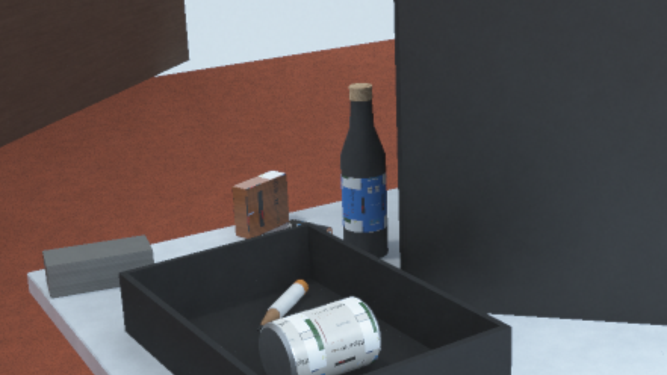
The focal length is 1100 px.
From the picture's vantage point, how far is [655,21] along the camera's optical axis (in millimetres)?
1148

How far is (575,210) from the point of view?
1233 mm

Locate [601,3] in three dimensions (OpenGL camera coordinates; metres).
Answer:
(0.279, 0.191, -1.155)

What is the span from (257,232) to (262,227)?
1.1cm

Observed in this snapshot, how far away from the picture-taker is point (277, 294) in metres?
1.370

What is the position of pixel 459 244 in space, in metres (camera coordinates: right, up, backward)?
(0.145, -0.066, -1.280)

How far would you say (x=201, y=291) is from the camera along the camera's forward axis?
4.357 ft

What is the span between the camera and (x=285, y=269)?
138.8 centimetres

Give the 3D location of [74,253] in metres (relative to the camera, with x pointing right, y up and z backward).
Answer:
(-0.333, -0.085, -1.417)

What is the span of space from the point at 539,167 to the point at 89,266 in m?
0.577

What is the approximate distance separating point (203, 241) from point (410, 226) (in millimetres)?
389

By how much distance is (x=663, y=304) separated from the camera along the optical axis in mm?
1244

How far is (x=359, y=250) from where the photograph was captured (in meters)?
1.304

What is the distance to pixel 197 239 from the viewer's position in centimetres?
156.8

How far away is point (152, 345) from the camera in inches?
48.23
